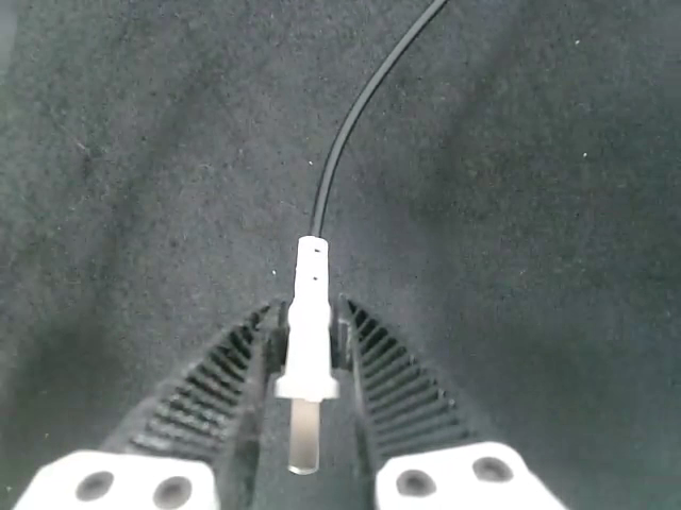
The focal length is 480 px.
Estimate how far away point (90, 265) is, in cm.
17.8
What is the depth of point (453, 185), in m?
0.17
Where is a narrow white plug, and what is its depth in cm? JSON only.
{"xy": [305, 383], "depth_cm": 11.6}
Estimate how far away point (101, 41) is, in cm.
17.4
